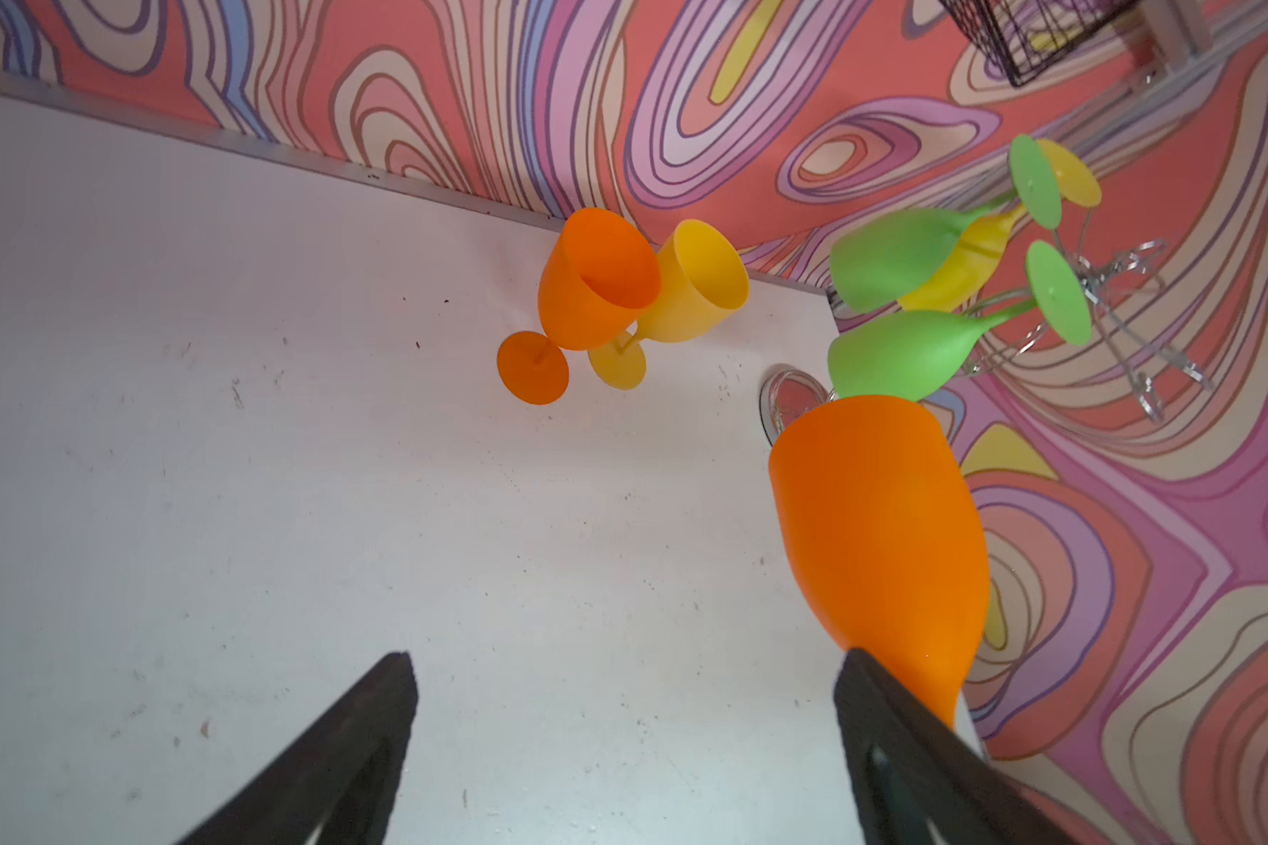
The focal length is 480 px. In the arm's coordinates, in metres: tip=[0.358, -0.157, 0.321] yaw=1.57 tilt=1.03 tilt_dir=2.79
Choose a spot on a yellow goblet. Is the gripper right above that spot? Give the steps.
Yellow goblet: pixel (672, 322)
Going straight down, the gripper lands at: (388, 677)
Offset right in the image: about 0.164 m
Offset up in the image: about 0.260 m
Image right, in the arm's axes = (cos(yaw), sin(yaw)) = (cos(1.57), sin(1.57)) = (0.001, 1.000)
Image up, in the arm's axes = (-sin(yaw), cos(yaw)) = (-1.000, 0.001)
Move = offset right * image right + offset up * image up = 0.164 * (0.001, 1.000) + 0.260 * (-1.000, 0.001) = (-0.260, 0.164) m
Target = tip + move = (0.358, -0.157) + (-0.260, 0.164) = (0.098, 0.007) m
Length of the move = sqrt((-0.260)^2 + 0.164^2) = 0.307 m
Lined up (within 0.02 m)? 0.307 >= 0.02, so no
